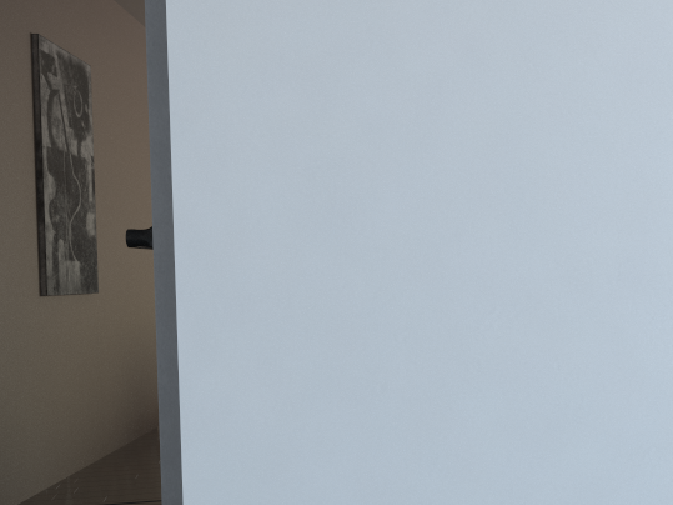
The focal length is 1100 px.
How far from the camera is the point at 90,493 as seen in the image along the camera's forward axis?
16.2ft

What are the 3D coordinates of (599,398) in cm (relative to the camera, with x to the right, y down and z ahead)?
(24, 13, 98)

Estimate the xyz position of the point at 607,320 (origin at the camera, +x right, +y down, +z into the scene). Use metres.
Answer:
(0.25, 0.06, 0.99)

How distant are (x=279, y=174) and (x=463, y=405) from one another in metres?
0.27

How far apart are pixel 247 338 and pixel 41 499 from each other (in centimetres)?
412

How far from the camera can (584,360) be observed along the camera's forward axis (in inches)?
38.8

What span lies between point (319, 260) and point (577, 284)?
237 millimetres

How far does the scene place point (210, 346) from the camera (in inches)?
39.9

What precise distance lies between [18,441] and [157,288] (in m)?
3.42

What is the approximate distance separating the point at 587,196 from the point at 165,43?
83 cm

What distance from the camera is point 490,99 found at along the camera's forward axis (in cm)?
100

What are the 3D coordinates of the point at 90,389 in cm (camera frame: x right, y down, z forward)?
(-123, 69, 578)

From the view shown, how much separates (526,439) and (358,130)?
12.6 inches

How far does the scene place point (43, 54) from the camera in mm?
5207

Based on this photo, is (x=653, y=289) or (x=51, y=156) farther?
(x=51, y=156)

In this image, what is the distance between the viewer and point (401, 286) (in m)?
1.00

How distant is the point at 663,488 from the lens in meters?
0.98

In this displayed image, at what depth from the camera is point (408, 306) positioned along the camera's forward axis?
1.00 metres

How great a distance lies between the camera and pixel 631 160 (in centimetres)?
99

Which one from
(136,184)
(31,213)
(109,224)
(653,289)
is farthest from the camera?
(136,184)

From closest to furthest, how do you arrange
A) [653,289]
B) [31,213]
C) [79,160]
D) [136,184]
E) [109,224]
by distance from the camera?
[653,289]
[31,213]
[79,160]
[109,224]
[136,184]

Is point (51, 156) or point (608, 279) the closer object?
point (608, 279)

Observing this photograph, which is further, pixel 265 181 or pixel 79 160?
pixel 79 160
